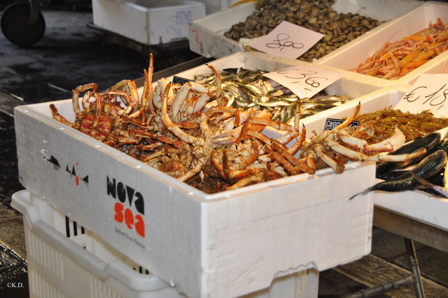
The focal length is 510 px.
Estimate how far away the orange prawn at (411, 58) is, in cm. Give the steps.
Opposite edges: (399, 66), (421, 48)
Actual size ≈ 18.5 cm
Size in pixels = √((421 − 399)² + (66 − 48)²) = 28 px
Depth = focal length × actual size / size in pixels = 510 × 18.5 / 28 = 337.0 cm
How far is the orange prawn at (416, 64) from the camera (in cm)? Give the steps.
Opposite edges: (408, 68), (429, 59)
Actual size ≈ 14.5 cm
Size in pixels = √((429 − 408)² + (68 − 59)²) = 23 px
Depth = focal length × actual size / size in pixels = 510 × 14.5 / 23 = 321.5 cm
